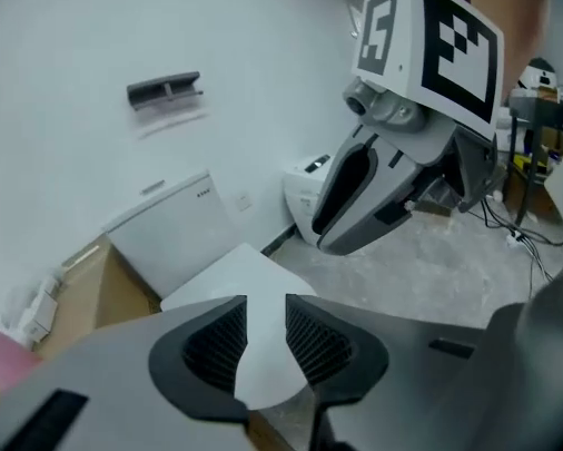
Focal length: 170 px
Q1. Tell me how far into the scene the lid at (x=247, y=280) sits, measured from the camera. Roughly is fine.
A1. About 45 centimeters.

Q2. farther from camera: the spot at pixel (x=207, y=165) or the spot at pixel (x=270, y=137)?
A2. The spot at pixel (x=270, y=137).

Q3. Please compute the straight-line distance between the lid at (x=247, y=280) and the spot at pixel (x=316, y=106). Roughly is fine.
A3. 137 centimeters

Q4. What distance separates the spot at pixel (x=308, y=233) from the spot at pixel (x=319, y=110)? Roughly is fine.
A4. They're about 100 centimeters apart.

Q5. Depth reading at the spot at pixel (x=316, y=106)? Roughly is fine.
A5. Approximately 116 centimeters.

Q6. Give me the range from the camera to the spot at pixel (x=403, y=298). Roughly is fine.
A6. Maybe 69 centimeters.

